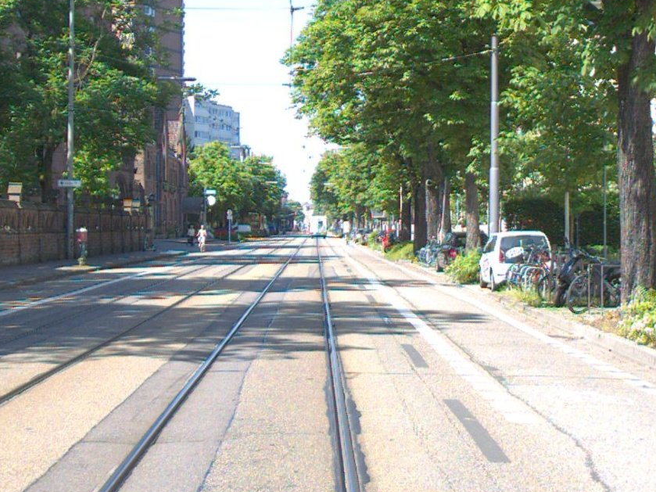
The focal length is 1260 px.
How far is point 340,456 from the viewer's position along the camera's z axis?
8599 mm

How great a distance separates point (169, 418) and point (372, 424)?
5.64 feet

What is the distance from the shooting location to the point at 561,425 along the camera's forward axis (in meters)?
10.2

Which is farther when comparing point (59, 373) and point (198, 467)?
point (59, 373)

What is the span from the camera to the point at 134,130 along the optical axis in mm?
60422

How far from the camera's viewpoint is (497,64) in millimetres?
38891

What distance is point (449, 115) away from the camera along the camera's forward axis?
128 feet

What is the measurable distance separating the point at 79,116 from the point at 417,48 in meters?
26.4

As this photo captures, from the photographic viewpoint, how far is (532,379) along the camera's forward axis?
1326 centimetres

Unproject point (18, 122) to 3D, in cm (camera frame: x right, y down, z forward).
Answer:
(-1324, -503, 5413)

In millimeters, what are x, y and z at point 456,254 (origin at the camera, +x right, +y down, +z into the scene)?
(4403, 286, 43326)

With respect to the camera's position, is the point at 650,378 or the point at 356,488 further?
the point at 650,378

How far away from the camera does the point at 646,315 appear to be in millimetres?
16800

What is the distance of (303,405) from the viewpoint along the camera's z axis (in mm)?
10923

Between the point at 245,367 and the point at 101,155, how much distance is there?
1962 inches

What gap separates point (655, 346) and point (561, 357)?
1393 mm

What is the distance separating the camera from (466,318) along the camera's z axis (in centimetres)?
2186

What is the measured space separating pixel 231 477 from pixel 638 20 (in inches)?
504

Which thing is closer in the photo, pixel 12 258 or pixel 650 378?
pixel 650 378

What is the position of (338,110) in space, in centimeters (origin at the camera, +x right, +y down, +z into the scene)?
(56, -679, 6617)

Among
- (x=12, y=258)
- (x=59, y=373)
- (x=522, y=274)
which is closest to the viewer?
(x=59, y=373)

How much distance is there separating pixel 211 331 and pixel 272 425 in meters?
9.01

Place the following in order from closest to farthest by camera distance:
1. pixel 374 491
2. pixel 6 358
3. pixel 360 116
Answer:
pixel 374 491
pixel 6 358
pixel 360 116
